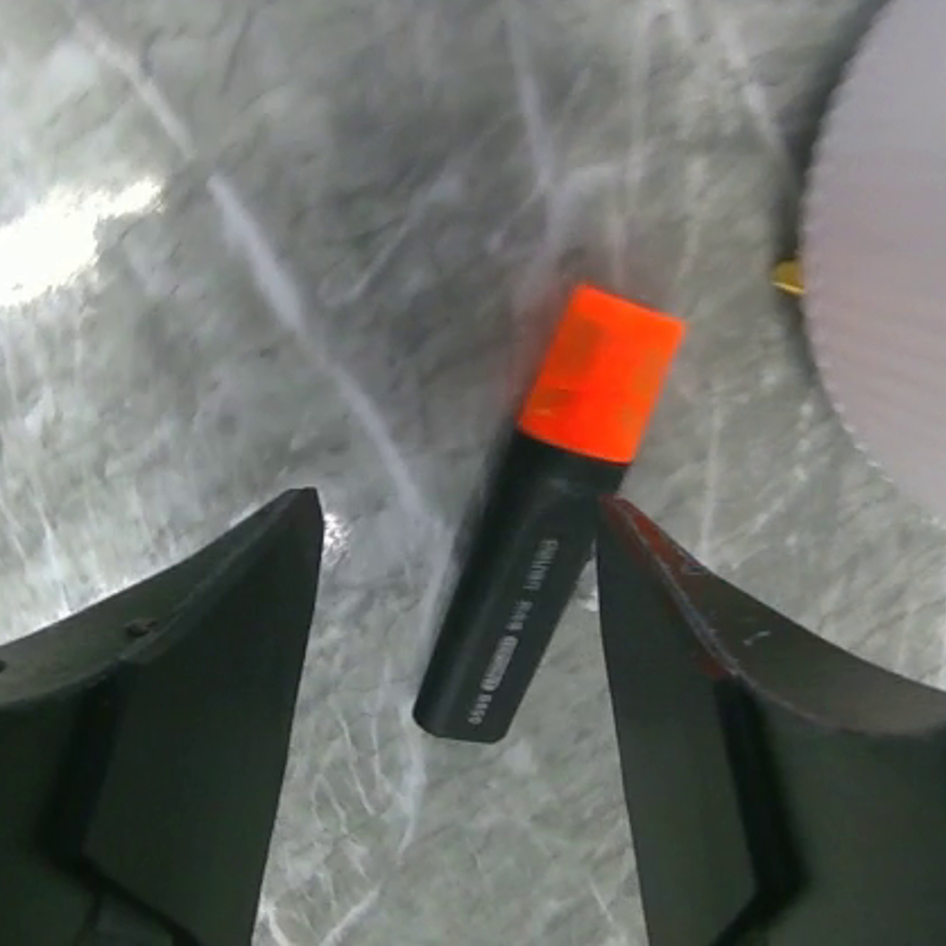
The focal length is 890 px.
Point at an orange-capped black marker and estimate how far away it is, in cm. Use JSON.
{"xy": [589, 403], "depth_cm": 18.2}
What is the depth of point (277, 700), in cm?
12.1
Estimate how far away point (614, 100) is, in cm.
18.3
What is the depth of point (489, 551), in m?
0.190
